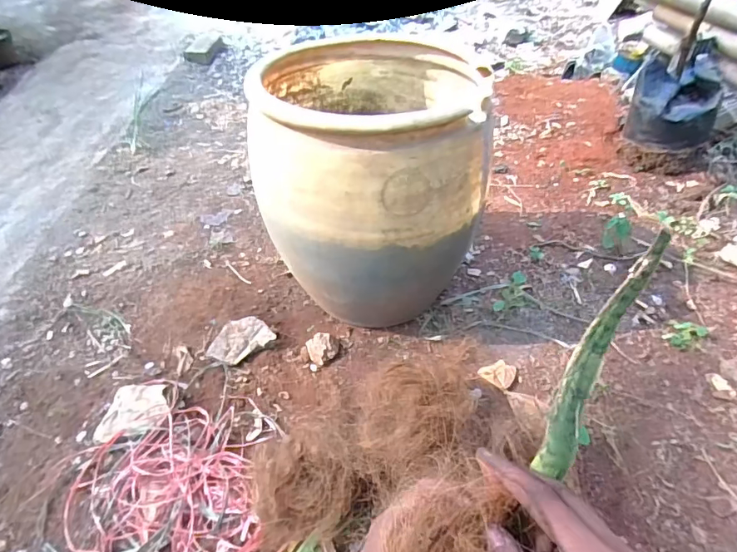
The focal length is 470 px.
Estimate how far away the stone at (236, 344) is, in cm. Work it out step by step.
Endpoints: (206, 357), (265, 322)
Physical span ≈ 14.3 cm
Apparent span = √((265 − 206)² + (357 − 322)²) = 69 px
Distance from the camera = focal length × physical span / apparent span = 470 × 14.3 / 69 = 97.4 cm
